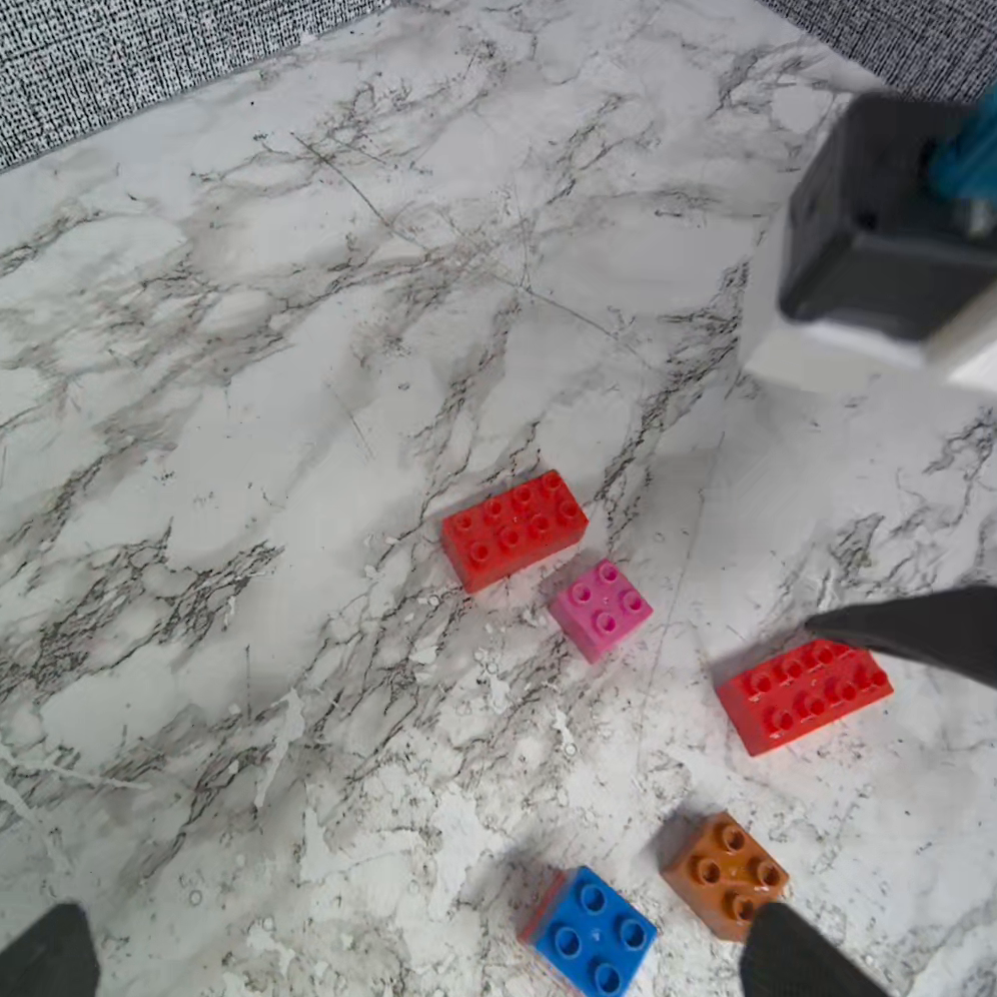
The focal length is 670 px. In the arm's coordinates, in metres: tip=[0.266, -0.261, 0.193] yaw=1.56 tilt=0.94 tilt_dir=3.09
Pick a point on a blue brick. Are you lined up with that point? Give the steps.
Blue brick: pixel (595, 936)
Going straight down, the gripper lands at: (382, 924)
Gap right in the picture ≈ 0.071 m
Gap up in the picture ≈ -0.003 m
Picture right, in the arm's axes = (cos(yaw), sin(yaw)) = (cos(1.56), sin(1.56)) = (0.011, 1.000)
Picture up, in the arm's axes = (-sin(yaw), cos(yaw)) = (-1.000, 0.011)
Move = gap right · picture right + gap up · picture up = 0.071 · (0.011, 1.000) + (-0.003) · (-1.000, 0.011) = (0.004, 0.071) m
Goal = tip + move = (0.266, -0.261) + (0.004, 0.071) = (0.270, -0.190) m
Length of the move = √(0.004² + 0.071²) = 0.071 m
Lined up (within 0.02 m)? 0.071 ≥ 0.02, so no
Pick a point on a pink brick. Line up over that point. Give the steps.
Pink brick: pixel (601, 607)
Going straight down, the gripper lands at: (382, 924)
Gap right in the picture ≈ 0.094 m
Gap up in the picture ≈ 0.114 m
Picture right, in the arm's axes = (cos(yaw), sin(yaw)) = (cos(1.56), sin(1.56)) = (0.011, 1.000)
Picture up, in the arm's axes = (-sin(yaw), cos(yaw)) = (-1.000, 0.011)
Move = gap right · picture right + gap up · picture up = 0.094 · (0.011, 1.000) + 0.114 · (-1.000, 0.011) = (-0.113, 0.095) m
Goal = tip + move = (0.266, -0.261) + (-0.113, 0.095) = (0.153, -0.166) m
Length of the move = √((-0.113)² + 0.095²) = 0.148 m
Lined up to begin with (within 0.02 m)? 0.148 ≥ 0.02, so no
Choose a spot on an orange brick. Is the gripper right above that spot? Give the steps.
Orange brick: pixel (728, 874)
Going straight down, the gripper lands at: (382, 924)
Gap right in the picture ≈ 0.129 m
Gap up in the picture ≈ 0.014 m
Picture right, in the arm's axes = (cos(yaw), sin(yaw)) = (cos(1.56), sin(1.56)) = (0.011, 1.000)
Picture up, in the arm's axes = (-sin(yaw), cos(yaw)) = (-1.000, 0.011)
Move = gap right · picture right + gap up · picture up = 0.129 · (0.011, 1.000) + 0.014 · (-1.000, 0.011) = (-0.013, 0.129) m
Goal = tip + move = (0.266, -0.261) + (-0.013, 0.129) = (0.253, -0.132) m
Length of the move = √((-0.013)² + 0.129²) = 0.130 m
Lined up (within 0.02 m)? 0.130 ≥ 0.02, so no
